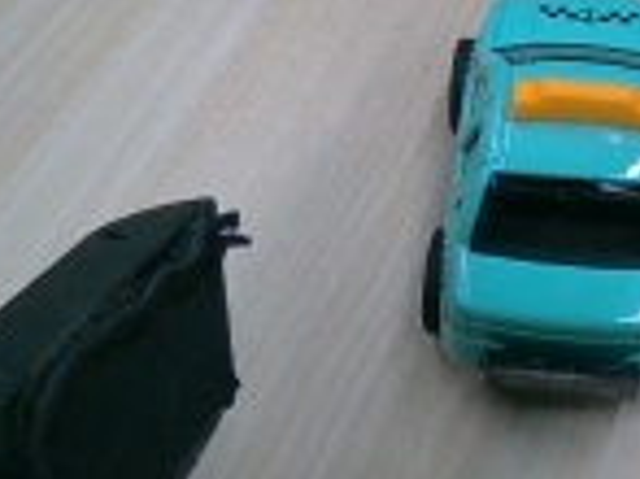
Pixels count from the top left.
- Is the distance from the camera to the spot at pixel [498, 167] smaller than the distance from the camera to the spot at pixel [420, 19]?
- Yes
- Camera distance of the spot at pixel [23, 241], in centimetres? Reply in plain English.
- Somewhere near 16.9 cm.
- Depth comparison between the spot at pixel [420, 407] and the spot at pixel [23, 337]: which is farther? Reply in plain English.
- I think the spot at pixel [420, 407].
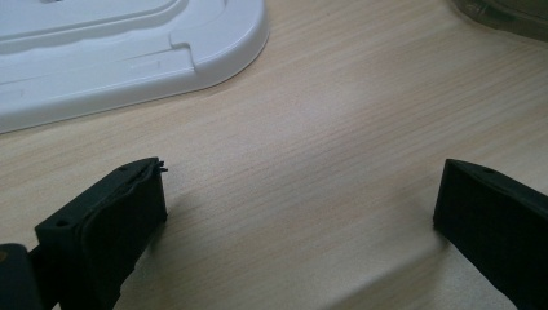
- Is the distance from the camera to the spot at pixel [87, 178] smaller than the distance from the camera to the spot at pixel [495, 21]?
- Yes
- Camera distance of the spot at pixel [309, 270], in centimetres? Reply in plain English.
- Somewhere near 9.2 cm.
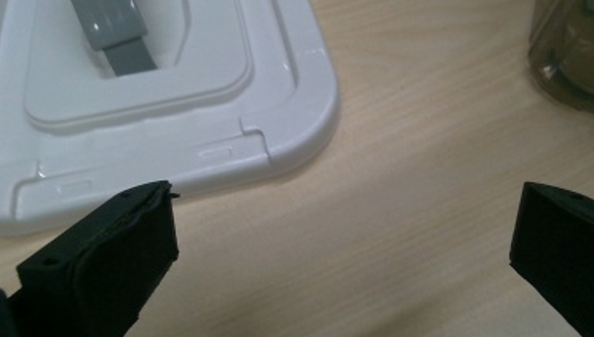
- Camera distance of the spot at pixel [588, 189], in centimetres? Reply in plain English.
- Somewhere near 13.7 cm.
